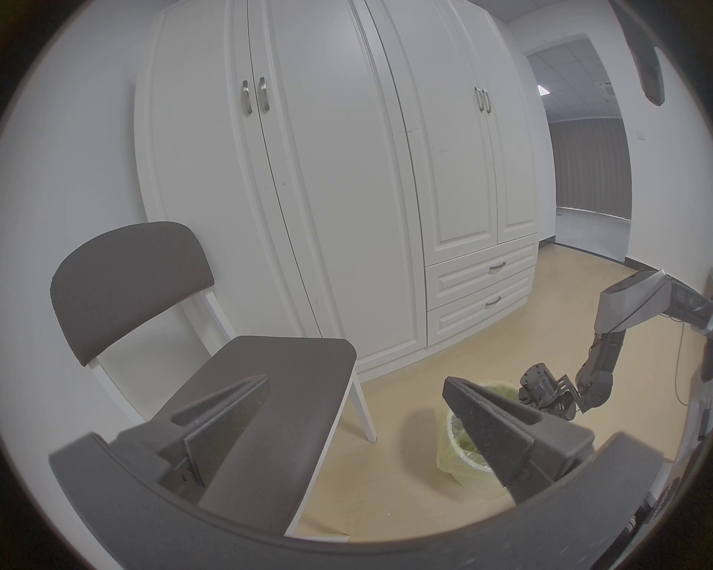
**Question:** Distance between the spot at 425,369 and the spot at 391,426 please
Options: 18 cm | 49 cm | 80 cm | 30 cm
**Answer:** 30 cm

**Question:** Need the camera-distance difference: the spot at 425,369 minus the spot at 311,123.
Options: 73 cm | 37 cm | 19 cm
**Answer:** 37 cm

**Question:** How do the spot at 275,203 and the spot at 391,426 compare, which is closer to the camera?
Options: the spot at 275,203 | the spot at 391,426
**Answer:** the spot at 275,203

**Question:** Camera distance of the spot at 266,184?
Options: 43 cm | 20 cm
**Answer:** 43 cm

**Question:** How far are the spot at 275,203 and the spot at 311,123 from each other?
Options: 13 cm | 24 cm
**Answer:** 24 cm

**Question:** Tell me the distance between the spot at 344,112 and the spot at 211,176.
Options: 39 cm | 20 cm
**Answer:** 39 cm

